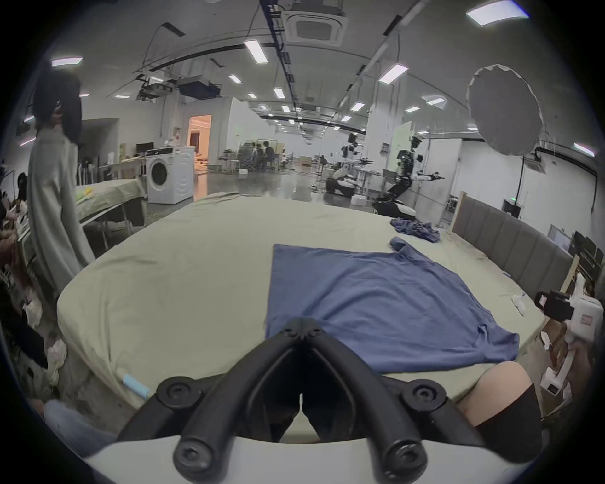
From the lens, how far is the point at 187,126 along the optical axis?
5.502 m

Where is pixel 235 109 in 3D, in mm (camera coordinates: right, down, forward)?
(-2674, -5313, 5538)

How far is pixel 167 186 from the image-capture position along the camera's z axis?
2.032 meters

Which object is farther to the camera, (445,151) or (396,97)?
(396,97)

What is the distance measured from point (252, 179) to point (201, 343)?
5174 millimetres

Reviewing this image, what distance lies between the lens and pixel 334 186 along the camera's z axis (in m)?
4.152

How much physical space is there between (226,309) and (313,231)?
49.6 cm

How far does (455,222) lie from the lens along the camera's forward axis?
3.908ft

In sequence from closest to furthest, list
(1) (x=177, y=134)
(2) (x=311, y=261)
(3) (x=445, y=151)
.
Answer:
(2) (x=311, y=261), (3) (x=445, y=151), (1) (x=177, y=134)

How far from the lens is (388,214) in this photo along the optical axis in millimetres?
2638

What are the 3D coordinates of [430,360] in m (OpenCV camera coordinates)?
(0.237, 0.218, 0.227)

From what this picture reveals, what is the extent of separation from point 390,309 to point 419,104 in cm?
967.6

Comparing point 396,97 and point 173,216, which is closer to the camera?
point 173,216

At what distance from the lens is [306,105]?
656.5cm

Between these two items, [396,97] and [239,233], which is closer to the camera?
[239,233]

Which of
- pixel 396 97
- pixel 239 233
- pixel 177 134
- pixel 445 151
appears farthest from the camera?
pixel 177 134

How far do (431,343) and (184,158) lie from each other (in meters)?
3.117

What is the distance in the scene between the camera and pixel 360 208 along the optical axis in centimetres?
339.9

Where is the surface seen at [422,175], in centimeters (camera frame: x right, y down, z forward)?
(188.2, -105.5, 229.2)

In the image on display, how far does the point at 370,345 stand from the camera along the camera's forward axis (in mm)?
274

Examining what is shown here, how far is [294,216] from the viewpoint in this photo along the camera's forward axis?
87.6 cm

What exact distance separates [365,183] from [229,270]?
4.525 metres

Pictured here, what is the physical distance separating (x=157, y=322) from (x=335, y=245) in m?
0.568
